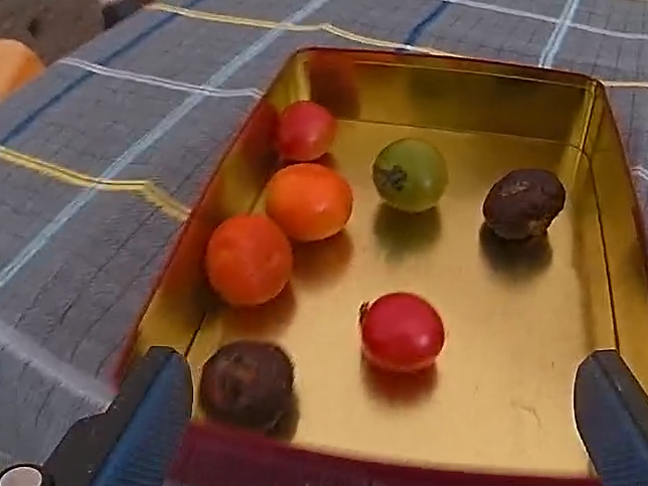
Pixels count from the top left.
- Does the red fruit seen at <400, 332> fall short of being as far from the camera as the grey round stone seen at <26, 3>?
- Yes.
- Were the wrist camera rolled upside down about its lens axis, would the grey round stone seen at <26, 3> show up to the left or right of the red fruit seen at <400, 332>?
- Right.
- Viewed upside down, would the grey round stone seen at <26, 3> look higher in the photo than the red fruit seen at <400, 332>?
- No.
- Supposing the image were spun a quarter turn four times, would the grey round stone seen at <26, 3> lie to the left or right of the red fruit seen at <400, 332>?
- Left.
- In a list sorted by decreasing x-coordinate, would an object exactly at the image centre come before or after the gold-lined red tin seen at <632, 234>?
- After.
